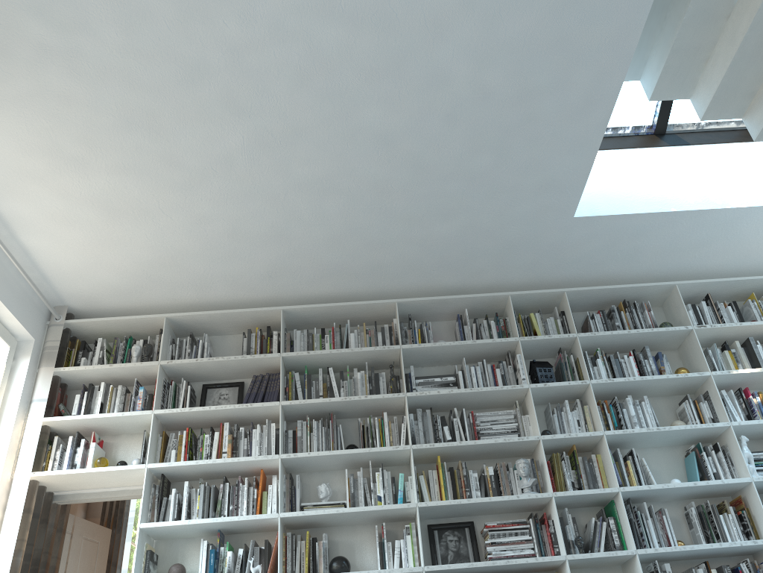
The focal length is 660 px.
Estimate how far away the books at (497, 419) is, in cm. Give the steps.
Opposite edges: (475, 418), (514, 419)
True size ≈ 26.6 cm
Size in the image = √((514 − 475)² + (419 − 418)²) = 39 px
Depth = focal length × true size / size in the image = 660 × 26.6 / 39 = 450.2 cm
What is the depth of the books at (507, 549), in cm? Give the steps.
Opposite edges: (486, 551), (534, 549)
True size ≈ 29.3 cm
Size in the image = √((534 − 486)² + (551 − 549)²) = 48 px
Depth = focal length × true size / size in the image = 660 × 29.3 / 48 = 402.9 cm
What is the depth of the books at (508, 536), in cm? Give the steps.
Opposite edges: (483, 538), (530, 536)
True size ≈ 29.3 cm
Size in the image = √((530 − 483)² + (538 − 536)²) = 47 px
Depth = focal length × true size / size in the image = 660 × 29.3 / 47 = 411.4 cm
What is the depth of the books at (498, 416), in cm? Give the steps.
Opposite edges: (474, 418), (515, 415)
True size ≈ 28.2 cm
Size in the image = √((515 − 474)² + (418 − 415)²) = 41 px
Depth = focal length × true size / size in the image = 660 × 28.2 / 41 = 454.0 cm
